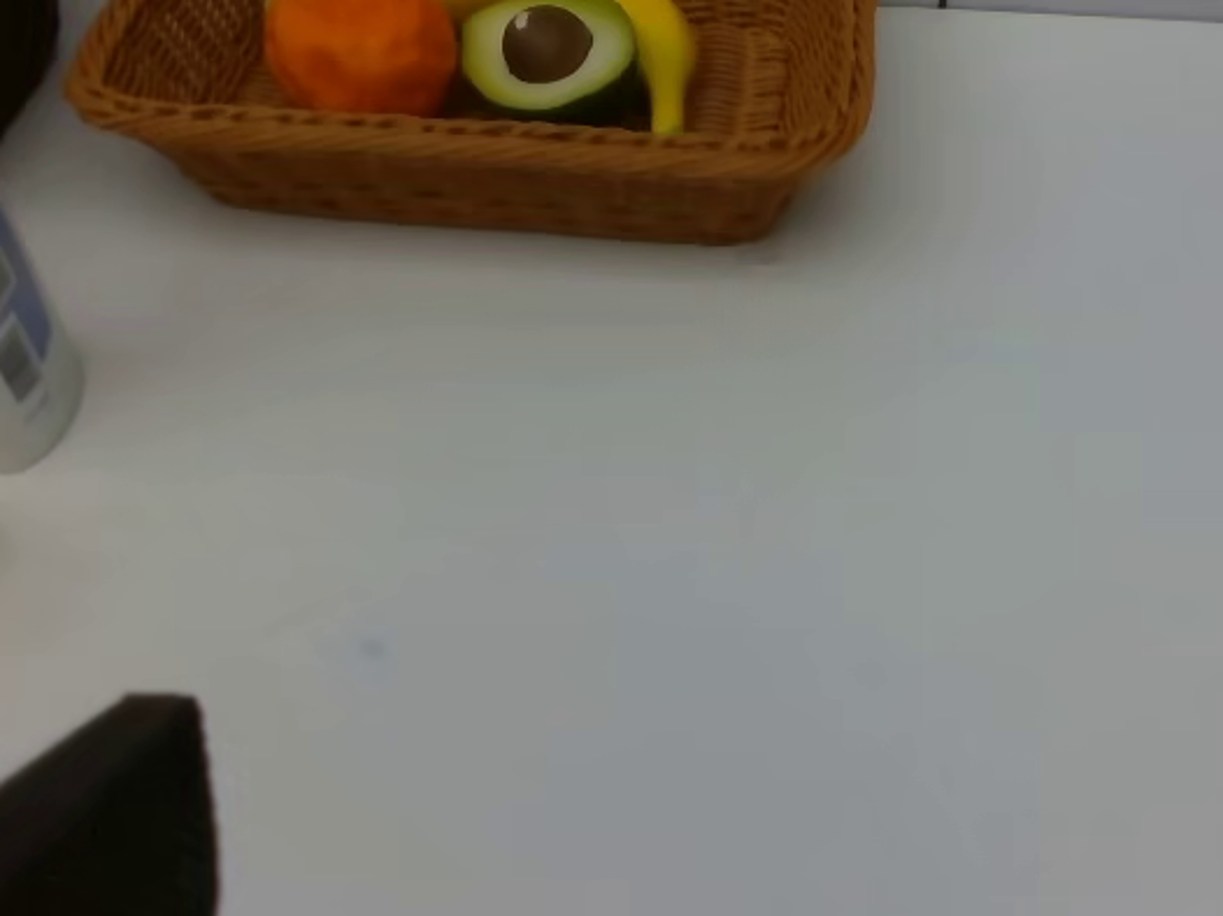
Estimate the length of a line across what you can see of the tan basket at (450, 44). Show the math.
Real span ≈ 29.9 cm
Edge pixels: (94, 26), (872, 67)
Span in the image = √((872 - 94)² + (67 - 26)²) = 779 px
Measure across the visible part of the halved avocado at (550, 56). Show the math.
Real span ≈ 7.2 cm
Edge pixels: (463, 56), (635, 56)
Span in the image = 635 - 463 = 172 px
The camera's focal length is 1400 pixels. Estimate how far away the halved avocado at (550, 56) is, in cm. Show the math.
Depth = focal length · real span / span in the image = 1400 · 7.2 / 172 = 58.6 cm
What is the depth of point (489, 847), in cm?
39.1
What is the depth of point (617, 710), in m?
0.42
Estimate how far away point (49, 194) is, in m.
0.59
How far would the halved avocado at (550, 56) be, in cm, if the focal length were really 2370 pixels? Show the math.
Depth = focal length · real span / span in the image = 2370 · 7.2 / 172 = 99.2 cm
